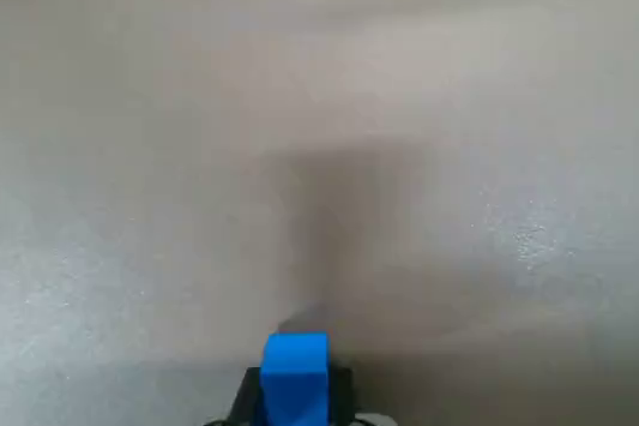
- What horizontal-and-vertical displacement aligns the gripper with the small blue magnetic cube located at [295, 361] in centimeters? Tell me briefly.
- Shift it 0.1 cm to the left and 1.8 cm up.
